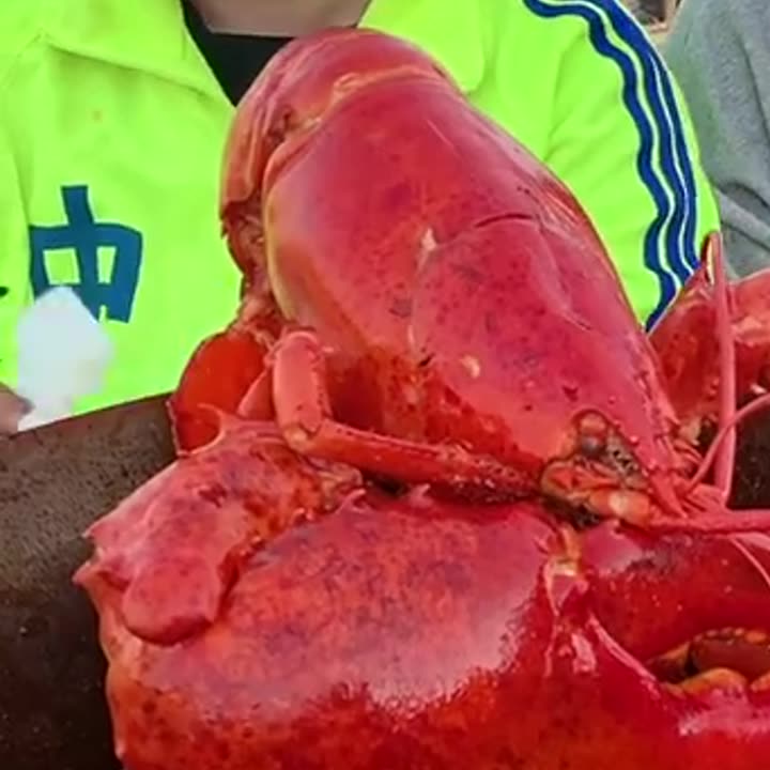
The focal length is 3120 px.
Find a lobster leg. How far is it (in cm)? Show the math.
Position in the image: (366, 446)
Endpoints: (273, 383), (522, 492)
Apparent size = √((522 − 273)² + (492 − 383)²) = 272 px
Actual size ≈ 11.6 cm
Distance = focal length × actual size ÷ apparent size = 3120 × 11.6 ÷ 272 = 133.1 cm
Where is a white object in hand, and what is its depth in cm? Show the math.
Position in the image: (59, 356)
Endpoints: (48, 422), (68, 287)
Apparent size = √((68 − 48)² + (422 − 287)²) = 136 px
Actual size ≈ 8.7 cm
Distance = focal length × actual size ÷ apparent size = 3120 × 8.7 ÷ 136 = 199.6 cm
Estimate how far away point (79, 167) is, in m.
2.034
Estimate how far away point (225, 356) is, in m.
1.507
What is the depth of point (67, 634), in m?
1.568
